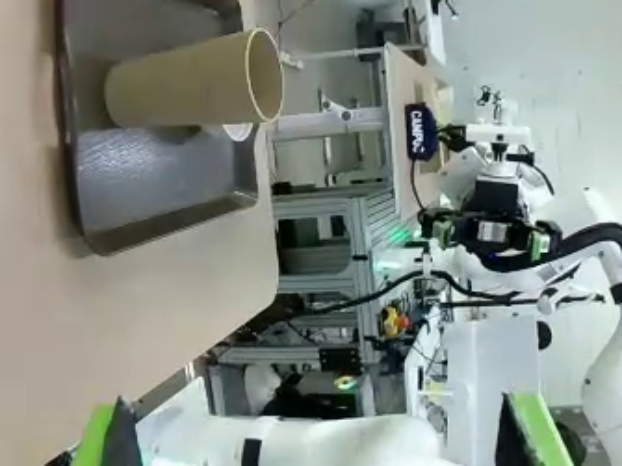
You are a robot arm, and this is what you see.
(1) How far is the spot at pixel [197, 84] from where the picture was taken, in mm?
Solution: about 571 millimeters
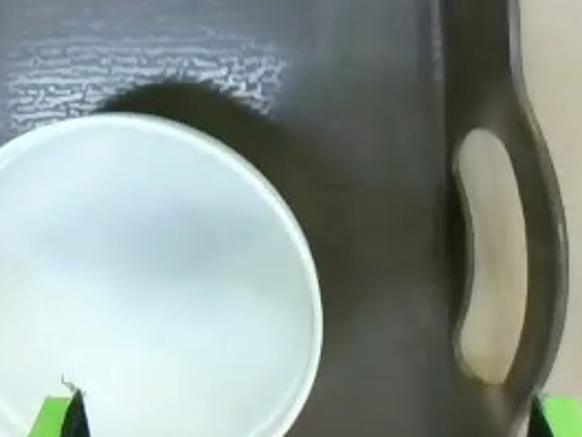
(2) How far is the spot at pixel [143, 352] from where the picture was taken, in mm?
Solution: about 263 millimeters
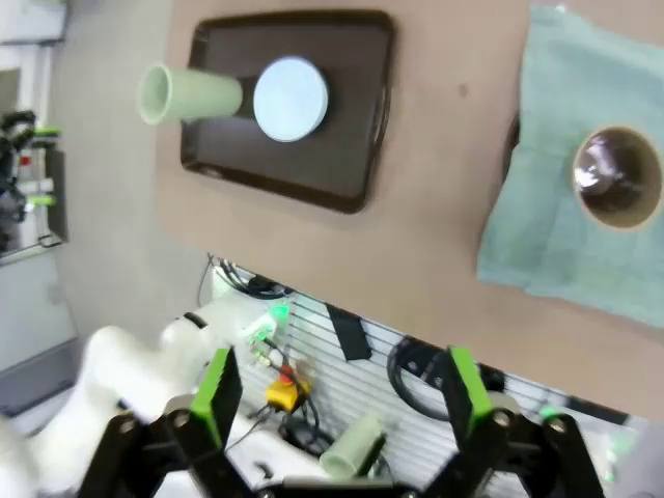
(3) How far is the spot at pixel [561, 348] from where the picture was taken, in mm?
Solution: about 448 millimeters
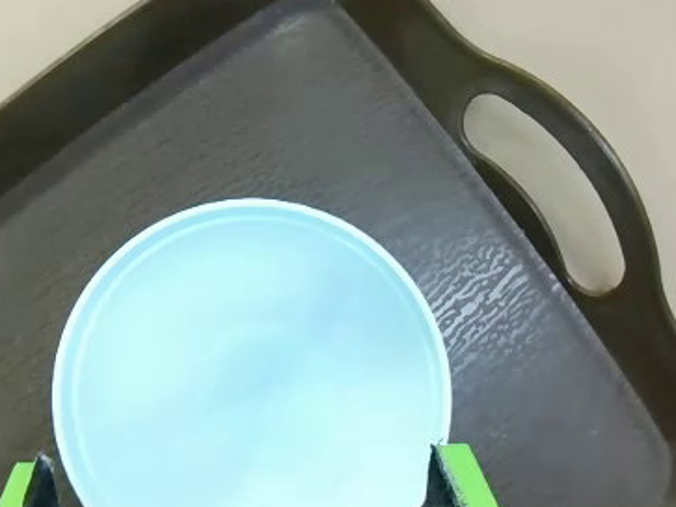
(4) How far is the spot at pixel [231, 150] from where the picture was taken, in mm?
Solution: about 251 millimeters
